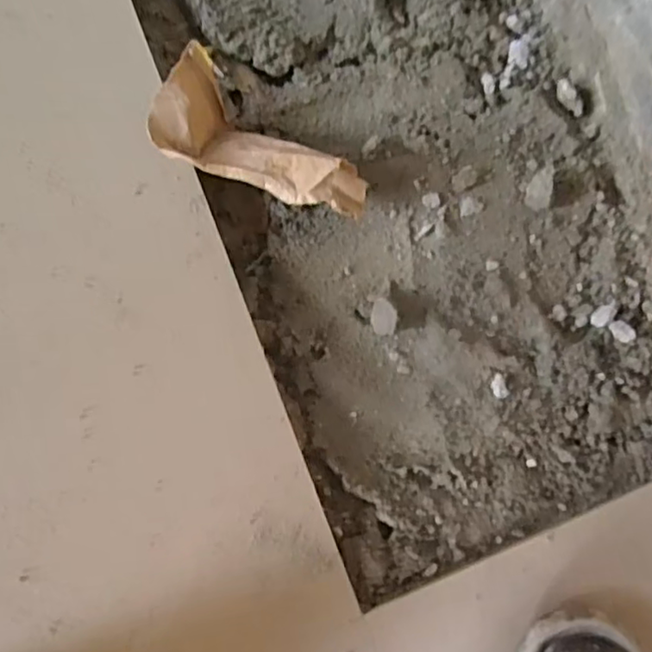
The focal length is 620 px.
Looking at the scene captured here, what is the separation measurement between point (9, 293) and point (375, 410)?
0.297 metres

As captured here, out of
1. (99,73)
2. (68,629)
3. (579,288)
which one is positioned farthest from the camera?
(579,288)

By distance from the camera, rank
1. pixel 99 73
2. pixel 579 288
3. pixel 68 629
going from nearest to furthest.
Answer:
pixel 68 629, pixel 99 73, pixel 579 288

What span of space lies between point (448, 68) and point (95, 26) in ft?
0.966

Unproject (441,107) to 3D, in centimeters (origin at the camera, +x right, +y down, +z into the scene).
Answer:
(10.0, -18.9, 53.4)

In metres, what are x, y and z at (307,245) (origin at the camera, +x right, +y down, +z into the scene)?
(-0.015, -0.067, 0.515)

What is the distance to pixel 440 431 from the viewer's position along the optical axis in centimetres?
50.9

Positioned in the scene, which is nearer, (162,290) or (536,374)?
(162,290)

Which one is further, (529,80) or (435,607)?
(529,80)

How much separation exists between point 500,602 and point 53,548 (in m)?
0.338

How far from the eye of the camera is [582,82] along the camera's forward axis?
56.3 cm

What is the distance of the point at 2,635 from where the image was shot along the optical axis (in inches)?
17.01

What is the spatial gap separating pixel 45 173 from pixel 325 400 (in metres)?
0.279

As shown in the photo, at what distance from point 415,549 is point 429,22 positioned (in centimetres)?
44.6

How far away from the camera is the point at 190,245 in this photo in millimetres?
480

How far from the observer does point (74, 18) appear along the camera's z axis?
1.590 feet

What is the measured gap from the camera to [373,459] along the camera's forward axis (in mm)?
500

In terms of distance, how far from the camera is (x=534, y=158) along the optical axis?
0.542 meters

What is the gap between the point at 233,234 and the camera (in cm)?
51.6

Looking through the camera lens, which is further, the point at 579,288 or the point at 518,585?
the point at 579,288

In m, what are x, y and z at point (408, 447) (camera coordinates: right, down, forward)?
(0.068, 0.100, 0.506)

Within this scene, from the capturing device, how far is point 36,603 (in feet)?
1.434

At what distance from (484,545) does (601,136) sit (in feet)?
1.225
